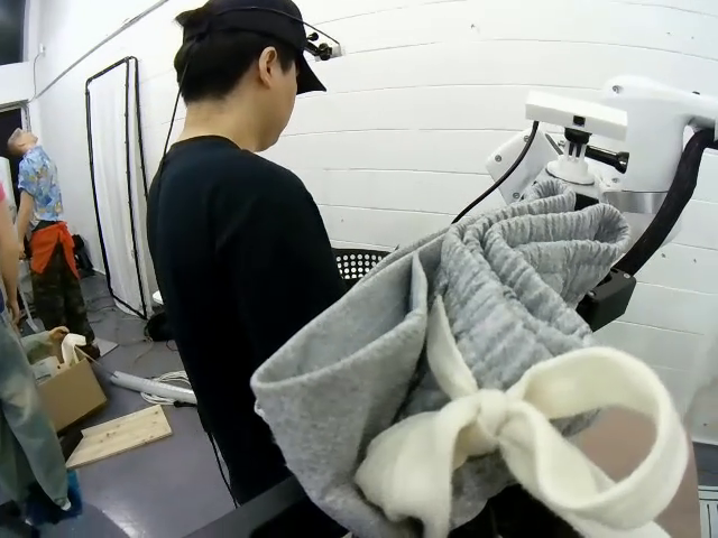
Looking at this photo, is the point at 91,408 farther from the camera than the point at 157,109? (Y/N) N.
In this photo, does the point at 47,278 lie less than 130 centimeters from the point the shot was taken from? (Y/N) N.
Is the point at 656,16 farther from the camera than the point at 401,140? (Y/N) N.
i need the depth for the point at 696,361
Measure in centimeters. About 139 centimeters.
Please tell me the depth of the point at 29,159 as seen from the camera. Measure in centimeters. About 204 centimeters.
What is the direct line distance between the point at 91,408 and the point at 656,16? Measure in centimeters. About 353 centimeters.
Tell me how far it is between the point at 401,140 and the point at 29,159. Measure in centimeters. About 246 centimeters.
